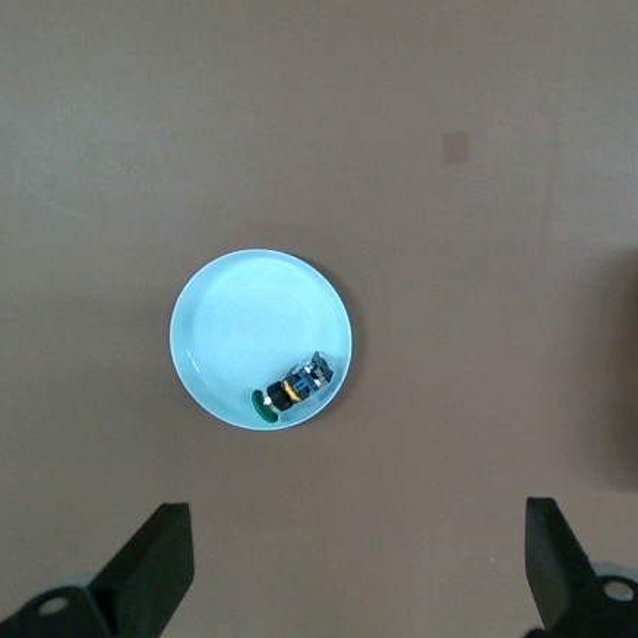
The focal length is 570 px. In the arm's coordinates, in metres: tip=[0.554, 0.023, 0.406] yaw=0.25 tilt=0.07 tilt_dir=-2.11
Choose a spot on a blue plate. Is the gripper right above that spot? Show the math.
Blue plate: at (255, 312)
Going straight down, the gripper lands at: (407, 304)
Offset right in the image: about -0.156 m
Offset up in the image: about -0.006 m
Image right, in the arm's axes = (cos(yaw), sin(yaw)) = (cos(0.25), sin(0.25)) = (0.969, 0.247)
Image up, in the arm's axes = (-sin(yaw), cos(yaw)) = (-0.247, 0.969)
Move = offset right * image right + offset up * image up = -0.156 * (0.969, 0.247) + (-0.006) * (-0.247, 0.969) = (-0.150, -0.044) m
New position = tip + move = (0.554, 0.023) + (-0.150, -0.044) = (0.404, -0.021) m
Length of the move = sqrt((-0.150)^2 + (-0.044)^2) = 0.156 m
Lined up (within 0.02 m)? 0.156 >= 0.02, so no
